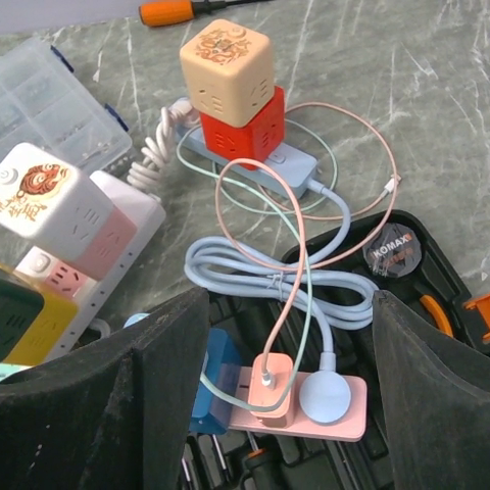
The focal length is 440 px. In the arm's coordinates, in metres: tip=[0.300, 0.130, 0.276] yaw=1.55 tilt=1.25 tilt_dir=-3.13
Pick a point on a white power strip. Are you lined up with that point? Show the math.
White power strip: pixel (142, 208)
Spot straight below the gripper: (326, 363)
Gap right in the image ≈ -0.169 m
Gap up in the image ≈ 0.143 m
Image right, in the arm's axes = (cos(yaw), sin(yaw)) = (cos(1.55), sin(1.55)) = (0.021, 1.000)
Image up, in the arm's axes = (-sin(yaw), cos(yaw)) = (-1.000, 0.021)
Move = gap right × image right + gap up × image up = -0.169 × (0.021, 1.000) + 0.143 × (-1.000, 0.021) = (-0.147, -0.166) m
Target = tip + move = (0.300, 0.130) + (-0.147, -0.166) = (0.153, -0.036) m
Length of the move = √((-0.147)² + (-0.166)²) = 0.222 m
Lined up (within 0.02 m)? 0.222 ≥ 0.02, so no
